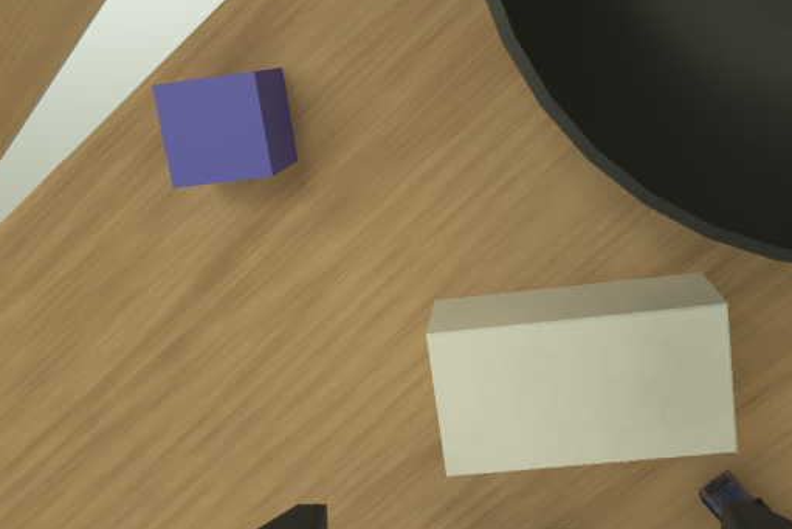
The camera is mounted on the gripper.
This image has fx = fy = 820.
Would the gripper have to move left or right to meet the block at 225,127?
Left for the block at 225,127.

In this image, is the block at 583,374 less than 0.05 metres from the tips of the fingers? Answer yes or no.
no

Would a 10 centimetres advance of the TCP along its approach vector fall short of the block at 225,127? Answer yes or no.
no

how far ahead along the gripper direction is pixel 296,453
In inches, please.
Looks like 4.1 inches.

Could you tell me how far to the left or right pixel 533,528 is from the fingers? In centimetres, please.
Looks like 1.2 centimetres to the right.

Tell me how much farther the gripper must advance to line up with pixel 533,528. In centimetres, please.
Around 10.0 centimetres forward.

